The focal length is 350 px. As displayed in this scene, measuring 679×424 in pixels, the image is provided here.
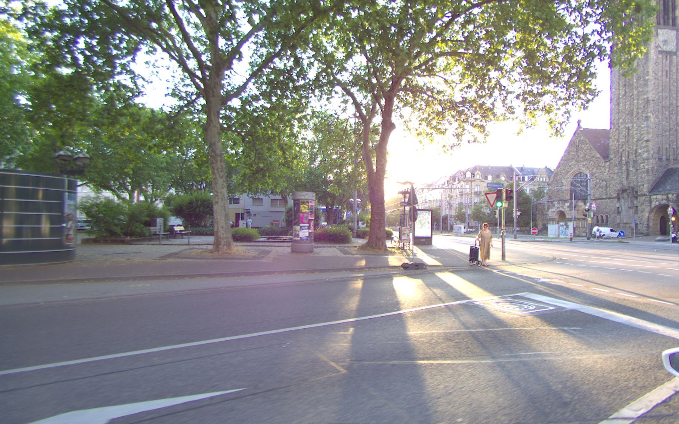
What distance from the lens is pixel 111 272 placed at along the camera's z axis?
9.85 meters

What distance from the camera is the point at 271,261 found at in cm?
1222

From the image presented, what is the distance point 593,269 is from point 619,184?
6198 cm

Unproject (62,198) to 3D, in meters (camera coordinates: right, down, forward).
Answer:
(-8.96, -0.50, 11.16)

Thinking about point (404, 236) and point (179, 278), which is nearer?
point (179, 278)

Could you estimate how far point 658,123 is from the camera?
55.5 meters

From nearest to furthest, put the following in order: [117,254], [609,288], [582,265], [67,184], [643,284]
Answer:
[609,288], [643,284], [67,184], [582,265], [117,254]

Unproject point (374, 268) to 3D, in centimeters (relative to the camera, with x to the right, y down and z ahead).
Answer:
(111, 175, 1185)

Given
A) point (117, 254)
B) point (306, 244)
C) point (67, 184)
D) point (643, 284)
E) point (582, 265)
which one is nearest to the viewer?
point (643, 284)

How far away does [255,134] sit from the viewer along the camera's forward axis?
63.5ft

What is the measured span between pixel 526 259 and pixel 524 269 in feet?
14.5

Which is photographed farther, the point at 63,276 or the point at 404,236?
the point at 404,236

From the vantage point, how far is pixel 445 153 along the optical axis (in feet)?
85.2

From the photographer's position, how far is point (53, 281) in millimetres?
8928

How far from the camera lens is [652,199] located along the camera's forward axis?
176 ft

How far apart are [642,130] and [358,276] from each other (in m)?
67.0

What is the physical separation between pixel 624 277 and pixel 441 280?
5.08 meters

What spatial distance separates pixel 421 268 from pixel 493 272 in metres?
2.30

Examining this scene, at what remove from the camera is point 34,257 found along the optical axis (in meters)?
10.5

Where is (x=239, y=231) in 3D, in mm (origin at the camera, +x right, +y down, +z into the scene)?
(-6471, 1014, 21877)

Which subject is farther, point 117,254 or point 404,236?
point 404,236

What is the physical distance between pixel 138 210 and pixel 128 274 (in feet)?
46.5

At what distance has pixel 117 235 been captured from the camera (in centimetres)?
1924
